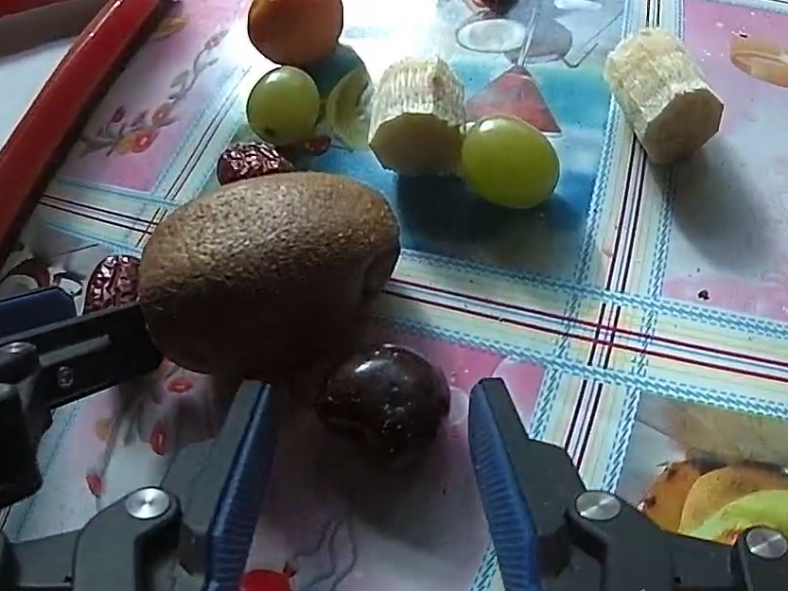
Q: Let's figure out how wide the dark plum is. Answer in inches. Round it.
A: approximately 1 inch
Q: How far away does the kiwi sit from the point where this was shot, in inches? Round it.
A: approximately 5 inches
